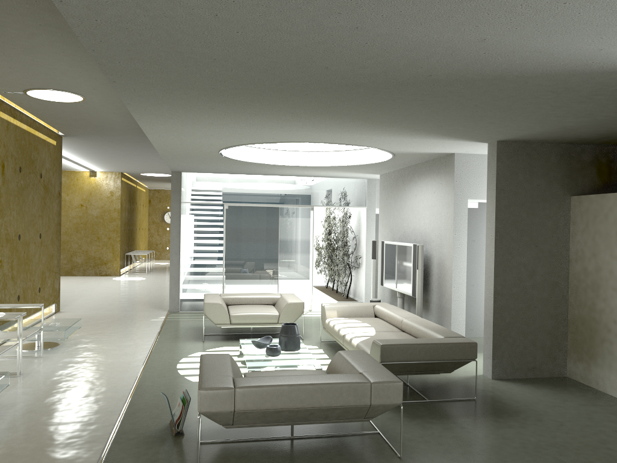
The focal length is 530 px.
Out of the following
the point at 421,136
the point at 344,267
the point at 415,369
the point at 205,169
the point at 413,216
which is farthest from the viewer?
the point at 344,267

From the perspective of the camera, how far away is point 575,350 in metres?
6.08

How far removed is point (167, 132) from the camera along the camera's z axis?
5.92m

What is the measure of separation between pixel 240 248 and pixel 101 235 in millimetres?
8187

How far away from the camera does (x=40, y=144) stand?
881 cm

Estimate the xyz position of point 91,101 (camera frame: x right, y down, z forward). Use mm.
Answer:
(-2892, -1729, 7114)

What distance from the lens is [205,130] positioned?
226 inches

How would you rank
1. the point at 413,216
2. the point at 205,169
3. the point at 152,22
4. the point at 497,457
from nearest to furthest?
the point at 152,22, the point at 497,457, the point at 413,216, the point at 205,169

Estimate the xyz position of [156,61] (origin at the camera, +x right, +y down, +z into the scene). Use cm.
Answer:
(-95, -106, 333)

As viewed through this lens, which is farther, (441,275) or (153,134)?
(441,275)

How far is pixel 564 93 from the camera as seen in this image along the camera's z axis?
153 inches

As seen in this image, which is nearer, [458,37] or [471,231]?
[458,37]

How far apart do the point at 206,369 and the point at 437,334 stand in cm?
266

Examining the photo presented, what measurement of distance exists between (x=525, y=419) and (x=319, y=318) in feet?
17.5

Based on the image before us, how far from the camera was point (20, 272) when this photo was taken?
7982 mm

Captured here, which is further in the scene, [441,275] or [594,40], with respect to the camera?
[441,275]

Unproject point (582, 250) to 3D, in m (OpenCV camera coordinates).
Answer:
(3.08, 0.21, 6.00)

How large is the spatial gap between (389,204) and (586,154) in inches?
150

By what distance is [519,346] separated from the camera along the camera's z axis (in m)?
6.11

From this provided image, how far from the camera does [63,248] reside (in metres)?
16.6

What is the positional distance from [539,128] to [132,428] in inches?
183

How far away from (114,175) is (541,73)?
15450mm

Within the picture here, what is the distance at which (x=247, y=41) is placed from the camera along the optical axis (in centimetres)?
293
